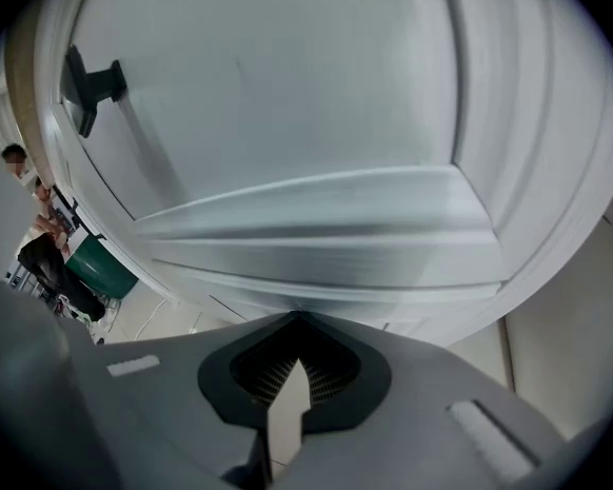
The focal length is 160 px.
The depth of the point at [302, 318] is 3.9 inches.
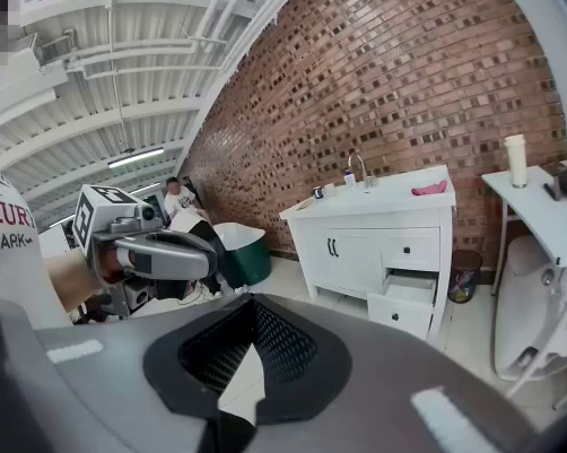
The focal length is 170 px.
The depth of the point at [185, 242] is 6.3 inches.
